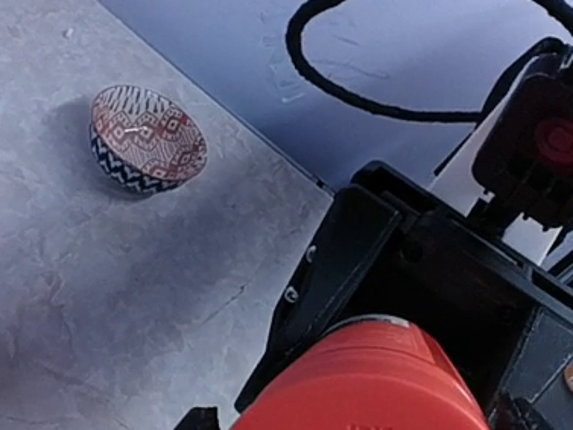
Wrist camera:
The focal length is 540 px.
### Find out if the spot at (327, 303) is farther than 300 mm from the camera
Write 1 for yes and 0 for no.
0

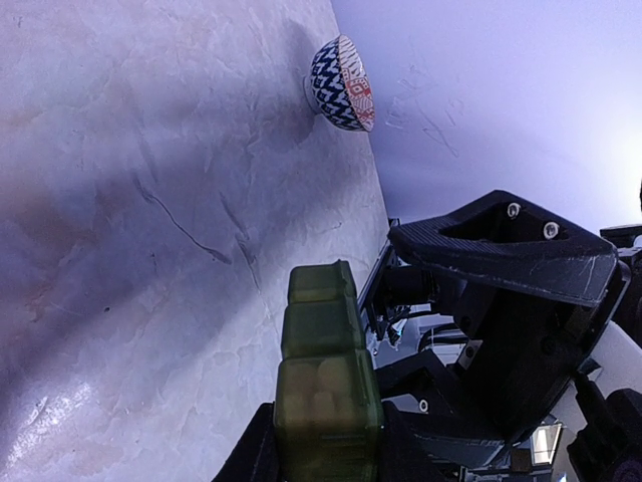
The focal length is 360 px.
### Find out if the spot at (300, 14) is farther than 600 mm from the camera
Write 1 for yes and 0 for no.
0

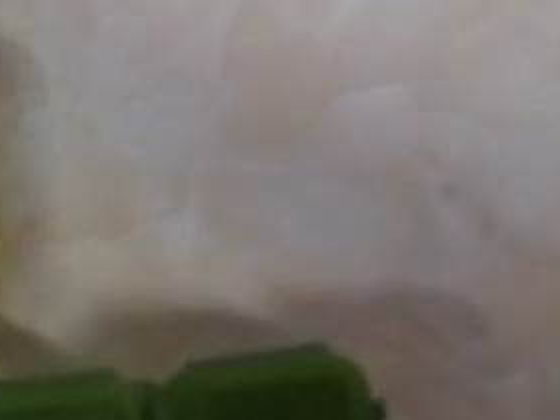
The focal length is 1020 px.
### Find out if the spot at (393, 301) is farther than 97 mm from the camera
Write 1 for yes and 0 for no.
1

